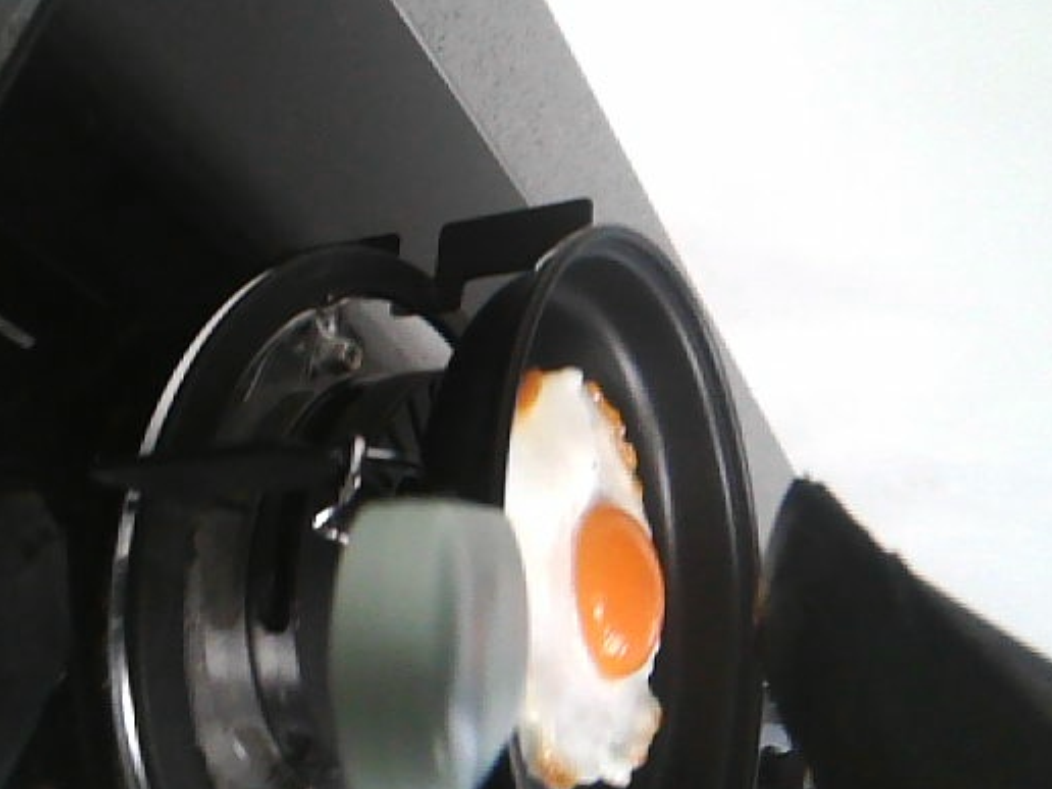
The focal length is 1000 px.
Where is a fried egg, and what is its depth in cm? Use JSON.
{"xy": [592, 569], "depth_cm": 23.7}
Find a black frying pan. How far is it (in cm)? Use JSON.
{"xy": [710, 527], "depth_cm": 31.0}
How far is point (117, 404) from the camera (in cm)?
21.6
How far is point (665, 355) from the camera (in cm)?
29.0
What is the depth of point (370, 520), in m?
0.10
